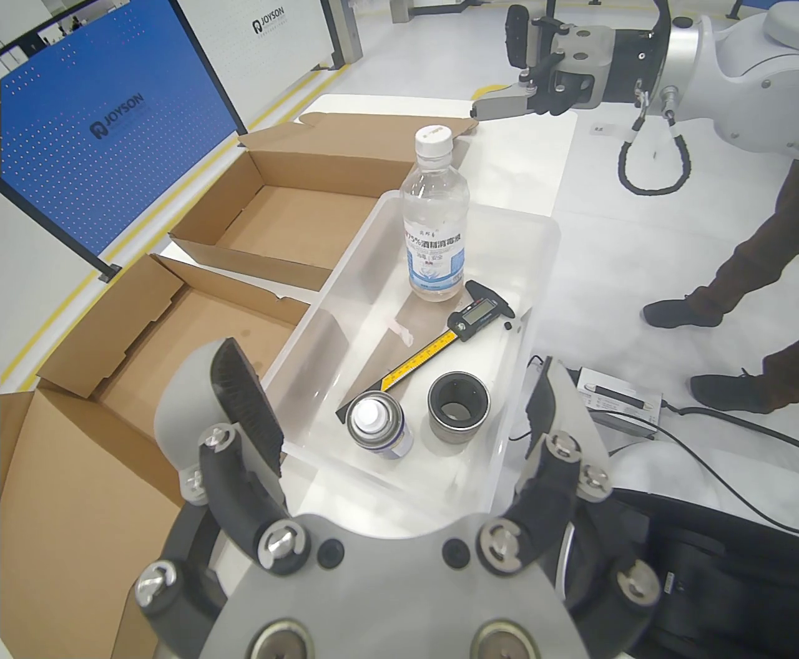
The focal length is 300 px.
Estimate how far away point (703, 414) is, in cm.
88.2
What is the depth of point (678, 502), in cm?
54.0
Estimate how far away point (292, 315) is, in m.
0.368
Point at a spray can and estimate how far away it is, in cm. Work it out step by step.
Location: (376, 417)
Opposite edges: (351, 436), (404, 417)
Size in the image = sqrt((404 - 351)^2 + (436 - 417)^2) = 56 px
True size: about 4.0 cm
Distance = focal length * true size / size in the image = 300 * 4.0 / 56 = 21.4 cm
